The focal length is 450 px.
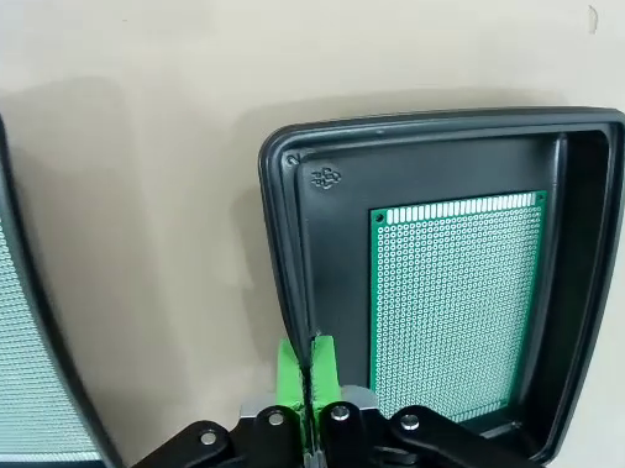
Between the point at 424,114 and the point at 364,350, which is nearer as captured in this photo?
the point at 424,114

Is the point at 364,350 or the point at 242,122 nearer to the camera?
the point at 242,122

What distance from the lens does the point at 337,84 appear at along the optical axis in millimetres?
141

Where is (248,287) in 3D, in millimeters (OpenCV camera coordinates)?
(-23, 19, 158)

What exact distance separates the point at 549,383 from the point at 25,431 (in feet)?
0.786

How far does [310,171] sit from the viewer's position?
0.138 m

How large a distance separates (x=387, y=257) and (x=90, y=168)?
104mm

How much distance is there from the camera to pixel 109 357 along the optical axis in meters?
0.154

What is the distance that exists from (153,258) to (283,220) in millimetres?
55

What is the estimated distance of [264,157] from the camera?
114 mm

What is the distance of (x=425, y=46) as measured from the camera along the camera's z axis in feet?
0.468

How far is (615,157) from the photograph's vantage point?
135mm

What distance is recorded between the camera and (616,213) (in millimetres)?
140

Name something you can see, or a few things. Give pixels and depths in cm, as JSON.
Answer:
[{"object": "green board", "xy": [453, 295], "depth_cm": 16.4}]

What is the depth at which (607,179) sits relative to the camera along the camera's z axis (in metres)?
0.138

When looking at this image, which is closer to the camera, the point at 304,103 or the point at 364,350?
the point at 304,103

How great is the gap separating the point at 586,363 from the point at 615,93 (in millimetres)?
126

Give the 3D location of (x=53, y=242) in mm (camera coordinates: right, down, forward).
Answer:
(-88, 3, 135)
